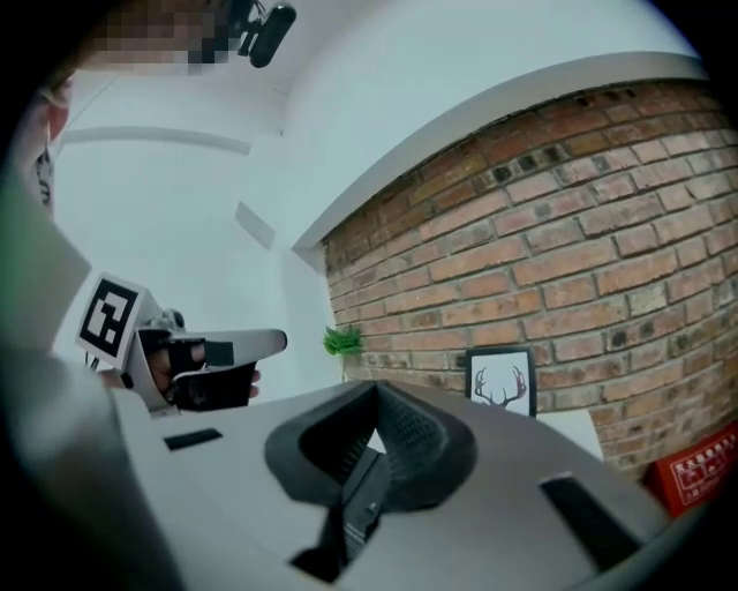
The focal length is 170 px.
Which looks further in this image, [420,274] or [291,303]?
[291,303]

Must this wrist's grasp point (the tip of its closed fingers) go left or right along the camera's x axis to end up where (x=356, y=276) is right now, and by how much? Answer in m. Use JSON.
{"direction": "left", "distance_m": 0.059}

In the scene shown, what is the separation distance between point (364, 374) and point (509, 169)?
2.532 feet

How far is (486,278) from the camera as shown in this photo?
0.356 m

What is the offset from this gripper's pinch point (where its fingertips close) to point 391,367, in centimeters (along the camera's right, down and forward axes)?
(6.2, 19.1, 43.9)

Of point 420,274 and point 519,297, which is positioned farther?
point 420,274

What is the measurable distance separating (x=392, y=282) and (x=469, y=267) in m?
0.230

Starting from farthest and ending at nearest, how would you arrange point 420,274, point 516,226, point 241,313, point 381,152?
point 241,313 > point 420,274 > point 381,152 > point 516,226

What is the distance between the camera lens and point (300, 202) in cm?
61.5

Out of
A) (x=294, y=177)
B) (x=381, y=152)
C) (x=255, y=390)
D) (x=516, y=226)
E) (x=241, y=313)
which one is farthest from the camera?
(x=294, y=177)

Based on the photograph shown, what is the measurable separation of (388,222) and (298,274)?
0.430 m

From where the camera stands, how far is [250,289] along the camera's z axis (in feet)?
2.072

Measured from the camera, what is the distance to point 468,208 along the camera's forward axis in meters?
0.370

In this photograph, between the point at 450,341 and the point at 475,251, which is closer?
the point at 475,251

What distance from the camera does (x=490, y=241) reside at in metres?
0.345

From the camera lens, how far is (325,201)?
0.505 metres

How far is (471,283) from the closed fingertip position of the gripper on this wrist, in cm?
36.7

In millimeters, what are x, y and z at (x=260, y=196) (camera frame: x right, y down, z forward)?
(-520, -437, 648)

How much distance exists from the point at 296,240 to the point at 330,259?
167 millimetres

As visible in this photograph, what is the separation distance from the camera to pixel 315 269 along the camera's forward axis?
2.483 ft

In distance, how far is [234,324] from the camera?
542 millimetres

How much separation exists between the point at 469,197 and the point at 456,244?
0.398ft

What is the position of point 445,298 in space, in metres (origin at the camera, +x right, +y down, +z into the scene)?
(0.179, 0.013, 0.423)

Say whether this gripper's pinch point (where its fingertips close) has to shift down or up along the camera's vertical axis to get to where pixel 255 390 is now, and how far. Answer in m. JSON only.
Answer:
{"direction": "down", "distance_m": 0.051}

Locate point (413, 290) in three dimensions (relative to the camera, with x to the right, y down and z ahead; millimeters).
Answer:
(110, -8, 490)

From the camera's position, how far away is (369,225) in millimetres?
589

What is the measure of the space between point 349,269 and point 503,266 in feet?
1.660
